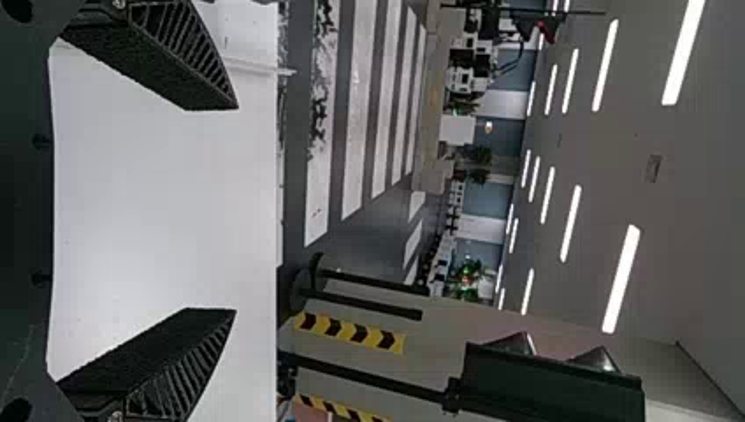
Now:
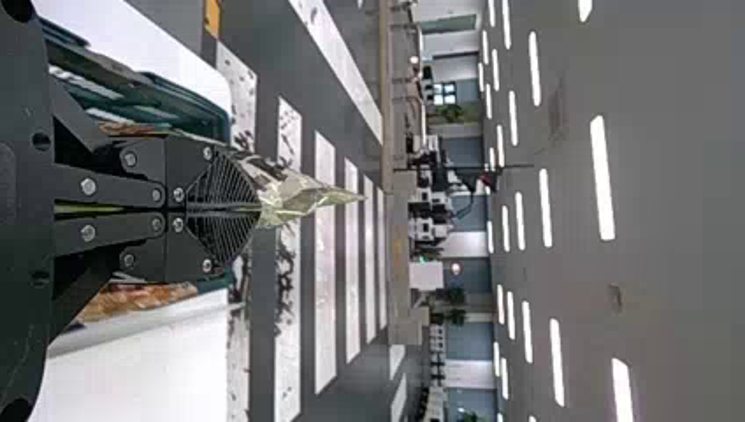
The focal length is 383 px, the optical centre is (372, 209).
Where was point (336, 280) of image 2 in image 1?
[368, 117]
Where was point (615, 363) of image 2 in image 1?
[631, 228]
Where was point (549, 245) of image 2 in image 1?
[596, 109]
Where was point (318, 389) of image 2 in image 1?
[344, 216]
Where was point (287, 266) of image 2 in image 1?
[321, 93]
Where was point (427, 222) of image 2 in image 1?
[468, 73]
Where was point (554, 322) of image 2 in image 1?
[578, 188]
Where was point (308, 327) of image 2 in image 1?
[338, 159]
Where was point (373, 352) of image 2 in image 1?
[396, 194]
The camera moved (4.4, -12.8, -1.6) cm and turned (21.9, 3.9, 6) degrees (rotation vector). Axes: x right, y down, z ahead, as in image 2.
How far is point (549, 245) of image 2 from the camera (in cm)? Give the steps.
Match in image 1: (596, 109)
Lens distortion: small
Without the rotation = (596, 109) rotated by (-21.9, -3.9, -6) degrees = (552, 238)
Parallax in y = 238 - 245 = -7 px, too small to triangulate
Depth by eye ≈ 609.0 cm
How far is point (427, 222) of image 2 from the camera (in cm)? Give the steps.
Match in image 1: (468, 73)
Lens distortion: small
Without the rotation = (468, 73) rotated by (-21.9, -3.9, -6) degrees = (429, 218)
Parallax in y = 218 - 222 = -4 px, too small to triangulate
Depth by eye ≈ 922.3 cm
